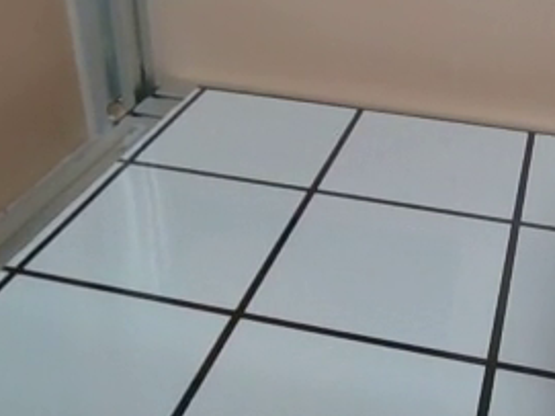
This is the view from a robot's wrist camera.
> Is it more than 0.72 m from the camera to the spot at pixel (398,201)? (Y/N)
N
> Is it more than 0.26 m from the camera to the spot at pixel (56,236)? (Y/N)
Y
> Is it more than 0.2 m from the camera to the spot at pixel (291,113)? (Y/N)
Y
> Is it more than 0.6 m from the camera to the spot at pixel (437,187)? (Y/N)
N
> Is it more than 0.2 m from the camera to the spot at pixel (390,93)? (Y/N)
Y
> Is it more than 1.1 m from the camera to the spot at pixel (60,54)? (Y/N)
N
